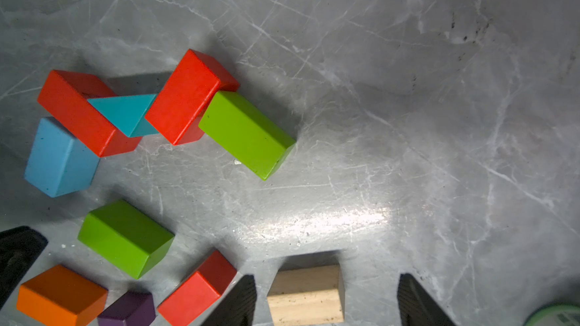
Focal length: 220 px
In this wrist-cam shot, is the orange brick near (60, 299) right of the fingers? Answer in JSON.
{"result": false}
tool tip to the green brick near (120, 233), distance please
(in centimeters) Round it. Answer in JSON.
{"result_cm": 19}
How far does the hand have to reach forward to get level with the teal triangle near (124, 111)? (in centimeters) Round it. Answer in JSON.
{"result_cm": 10}
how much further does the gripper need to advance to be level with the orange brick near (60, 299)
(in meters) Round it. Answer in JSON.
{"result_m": 0.07}
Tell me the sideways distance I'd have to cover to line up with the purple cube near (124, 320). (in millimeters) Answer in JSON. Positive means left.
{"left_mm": 179}
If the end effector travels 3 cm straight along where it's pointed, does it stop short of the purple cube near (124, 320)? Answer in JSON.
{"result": true}
